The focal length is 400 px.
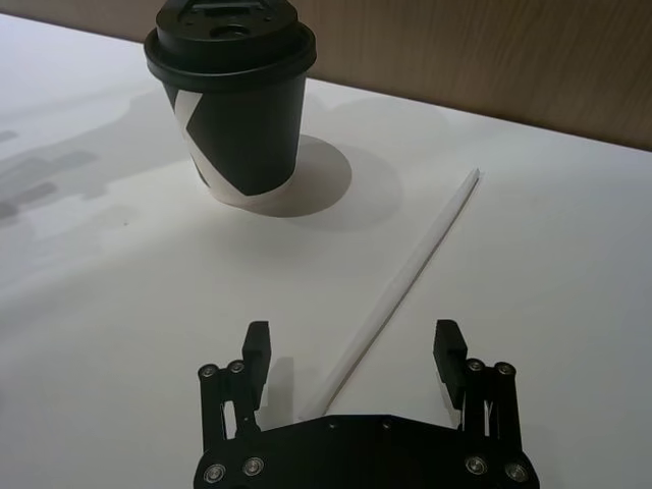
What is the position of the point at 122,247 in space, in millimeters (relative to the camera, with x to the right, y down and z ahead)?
(-124, 1, 241)

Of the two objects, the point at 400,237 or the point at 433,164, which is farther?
the point at 433,164

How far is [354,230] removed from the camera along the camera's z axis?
0.259 meters

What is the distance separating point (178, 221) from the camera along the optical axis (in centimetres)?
25.6

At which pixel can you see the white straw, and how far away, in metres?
(408, 278), 0.237 metres

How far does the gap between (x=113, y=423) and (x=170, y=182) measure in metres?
0.161

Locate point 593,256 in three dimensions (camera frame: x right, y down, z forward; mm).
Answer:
(173, 7, 258)

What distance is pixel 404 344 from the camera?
0.209 m

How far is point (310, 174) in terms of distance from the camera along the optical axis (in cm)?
29.3

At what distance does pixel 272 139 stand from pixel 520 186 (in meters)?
0.189

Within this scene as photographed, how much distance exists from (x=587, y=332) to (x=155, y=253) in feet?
0.824

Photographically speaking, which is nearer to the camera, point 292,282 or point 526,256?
point 292,282

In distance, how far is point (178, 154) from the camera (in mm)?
299

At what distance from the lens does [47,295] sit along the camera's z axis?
8.50 inches

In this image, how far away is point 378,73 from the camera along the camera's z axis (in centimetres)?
36.7

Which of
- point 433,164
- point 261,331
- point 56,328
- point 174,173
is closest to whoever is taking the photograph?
point 261,331

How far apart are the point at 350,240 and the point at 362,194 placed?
45 millimetres

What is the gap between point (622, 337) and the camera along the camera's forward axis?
0.219m
